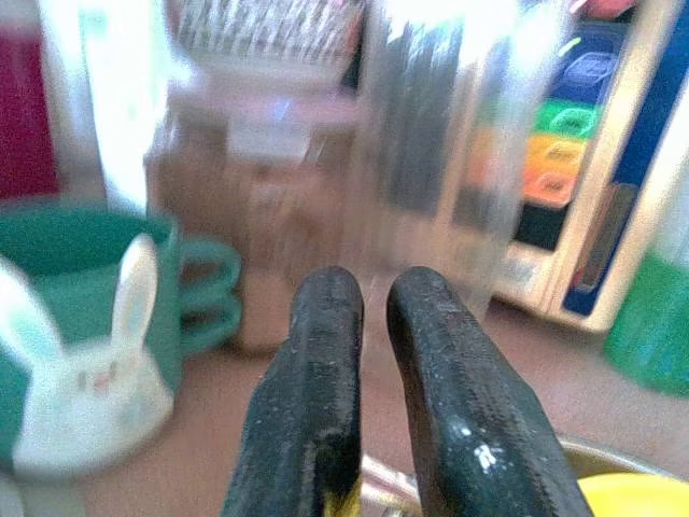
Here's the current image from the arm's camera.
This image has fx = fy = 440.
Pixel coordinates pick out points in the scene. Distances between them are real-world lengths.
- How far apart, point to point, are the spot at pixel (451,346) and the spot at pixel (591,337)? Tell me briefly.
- About 0.301 meters, straight-line.
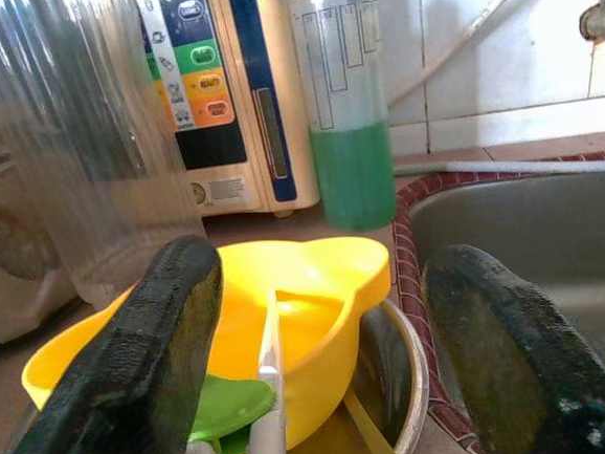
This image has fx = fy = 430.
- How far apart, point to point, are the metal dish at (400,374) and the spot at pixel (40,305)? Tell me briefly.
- About 0.230 meters, straight-line.
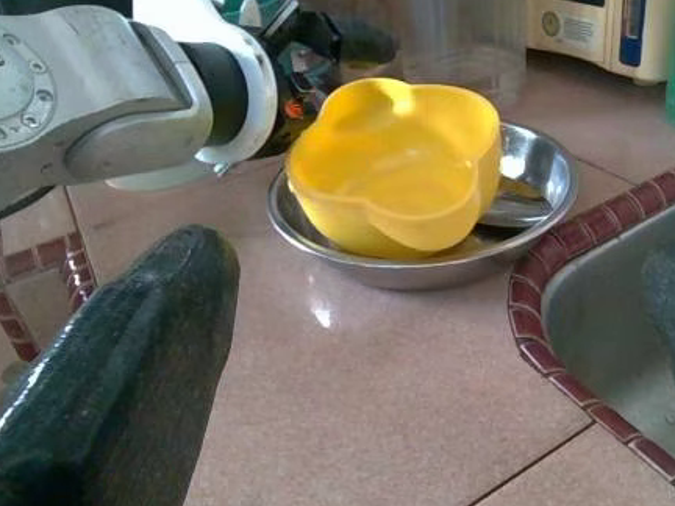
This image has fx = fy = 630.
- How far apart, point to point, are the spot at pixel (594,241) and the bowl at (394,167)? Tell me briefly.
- About 0.117 meters, straight-line.
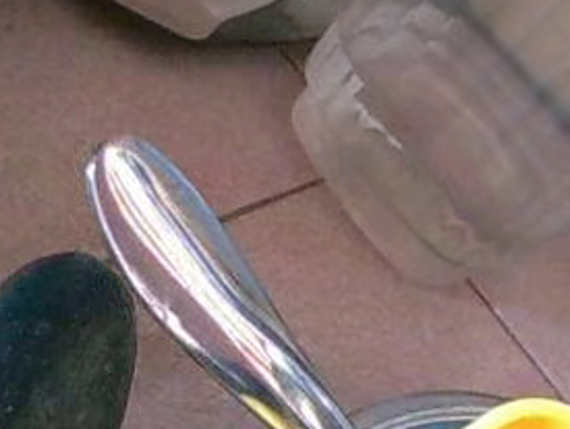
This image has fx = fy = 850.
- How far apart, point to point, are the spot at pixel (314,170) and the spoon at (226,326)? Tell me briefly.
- About 0.117 meters, straight-line.
